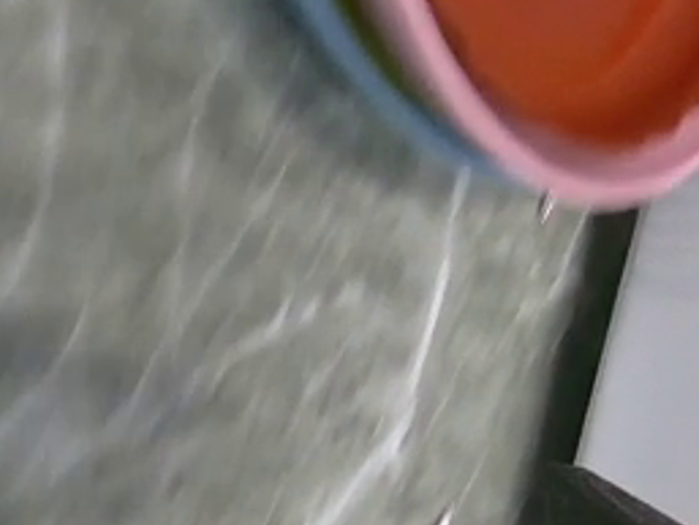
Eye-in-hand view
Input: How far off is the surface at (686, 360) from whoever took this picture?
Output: 29.2 cm
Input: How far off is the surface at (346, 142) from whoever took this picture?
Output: 25.6 cm
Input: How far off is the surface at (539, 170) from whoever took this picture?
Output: 22.5 cm
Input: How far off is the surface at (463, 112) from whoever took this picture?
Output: 20.8 cm
